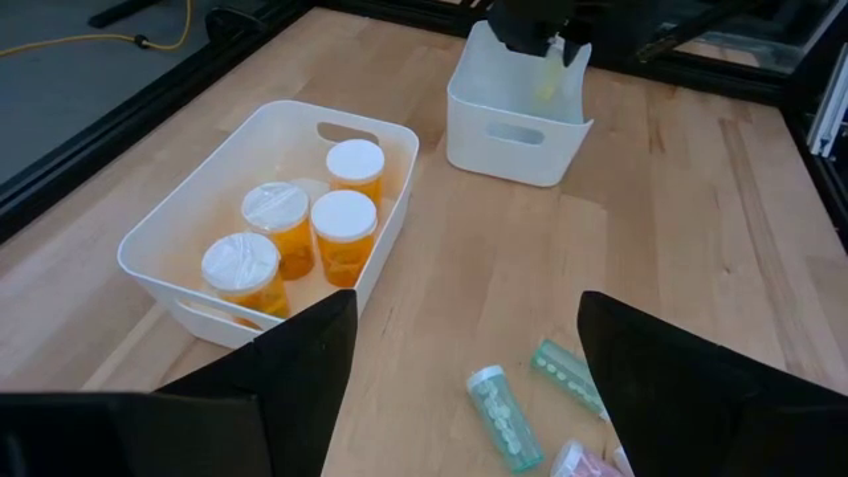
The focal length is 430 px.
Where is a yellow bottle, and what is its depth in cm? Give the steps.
Pixel: (274, 204)
Endpoints: (262, 185), (313, 264)
Apparent span = sqrt((313 - 262)**2 + (264 - 185)**2) = 94 px
True span ~ 7.1 cm
Depth = focal length * true span / apparent span = 430 * 7.1 / 94 = 32.5 cm
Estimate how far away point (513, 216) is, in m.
0.421
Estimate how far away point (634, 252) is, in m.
0.404
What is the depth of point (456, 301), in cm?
35.0
